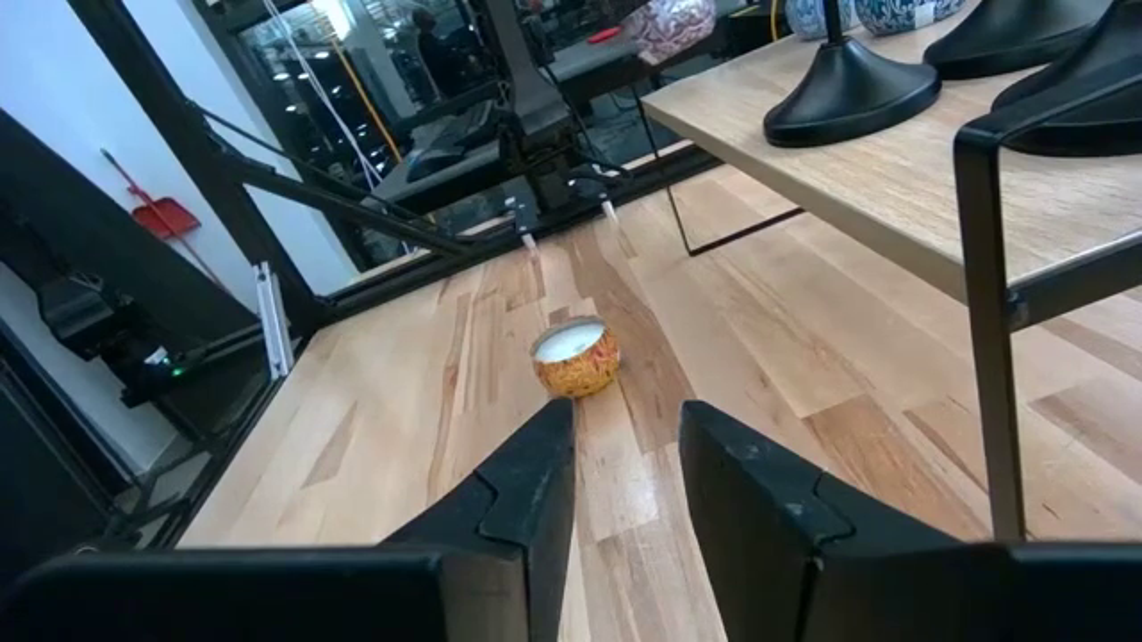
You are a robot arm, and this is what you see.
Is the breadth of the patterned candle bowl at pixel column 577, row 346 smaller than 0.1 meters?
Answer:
Yep
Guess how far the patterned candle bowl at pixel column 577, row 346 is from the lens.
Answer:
Somewhere near 39.9 centimeters.
